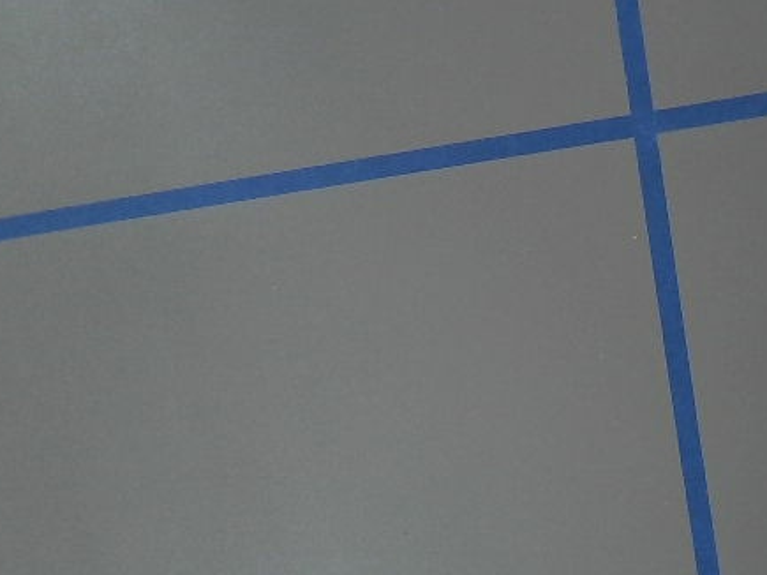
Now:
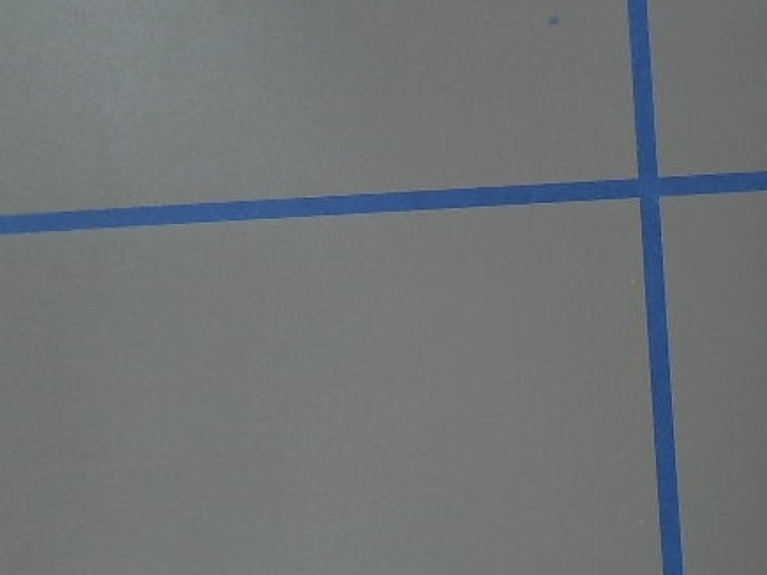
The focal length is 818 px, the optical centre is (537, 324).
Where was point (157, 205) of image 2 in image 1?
[88, 201]
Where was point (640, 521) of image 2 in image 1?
[665, 502]
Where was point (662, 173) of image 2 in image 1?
[657, 106]
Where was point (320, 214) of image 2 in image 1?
[270, 193]
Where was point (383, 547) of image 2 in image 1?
[387, 553]
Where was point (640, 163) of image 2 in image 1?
[632, 96]
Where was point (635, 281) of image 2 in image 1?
[637, 235]
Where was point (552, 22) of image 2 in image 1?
out of view
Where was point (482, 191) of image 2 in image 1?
[451, 148]
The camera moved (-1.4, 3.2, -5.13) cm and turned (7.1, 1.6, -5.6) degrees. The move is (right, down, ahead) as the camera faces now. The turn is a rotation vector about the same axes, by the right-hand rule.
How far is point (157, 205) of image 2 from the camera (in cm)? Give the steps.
Match in image 1: (88, 201)
Lens distortion: small
Without the rotation = (88, 201) rotated by (-7.1, -1.6, 5.6) degrees = (74, 258)
Disparity in x = 74 - 157 = -83 px
Pixels from centre = 74 - 537 = -463 px
Depth = (focal length · move right - pixels from centre · move ahead) / disparity = (818 · (-1.4) - (-463) · (-5.13)) / (-83) = (-1145.2 - 2375.19) / (-83) = -3520.39 / (-83) = 42.4 cm
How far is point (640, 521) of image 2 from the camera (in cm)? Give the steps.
Match in image 1: (665, 502)
Lens distortion: small
Without the rotation = (665, 502) rotated by (-7.1, -1.6, 5.6) degrees = (622, 622)
Disparity in y = 622 - 521 = 101 px
Pixels from centre = 622 - 324 = 298 px
Depth = (focal length · move down - pixels from centre · move ahead) / disparity = (818 · 3.2 - 298 · (-5.13)) / 101 = (2617.6 - (-1528.74)) / 101 = 4146.34 / 101 = 41.1 cm
